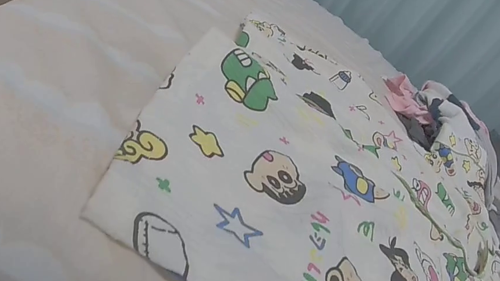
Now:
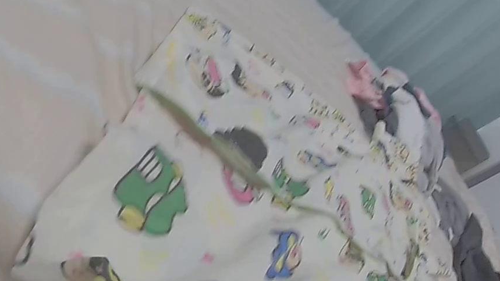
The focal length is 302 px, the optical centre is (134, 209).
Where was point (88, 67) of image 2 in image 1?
[91, 81]
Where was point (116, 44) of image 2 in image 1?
[128, 57]
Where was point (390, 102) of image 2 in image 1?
[437, 115]
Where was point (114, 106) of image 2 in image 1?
[122, 124]
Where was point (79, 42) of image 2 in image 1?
[83, 55]
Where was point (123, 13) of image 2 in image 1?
[138, 28]
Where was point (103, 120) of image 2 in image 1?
[106, 140]
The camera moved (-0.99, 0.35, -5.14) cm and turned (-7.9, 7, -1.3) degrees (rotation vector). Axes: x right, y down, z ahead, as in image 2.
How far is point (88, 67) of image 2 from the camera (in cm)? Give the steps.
In image 1: (91, 81)
Lens distortion: too large to triangulate
Estimated depth: about 20.5 cm
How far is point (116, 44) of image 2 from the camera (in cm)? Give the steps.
In image 1: (128, 57)
Lens distortion: too large to triangulate
Estimated depth: about 23.4 cm
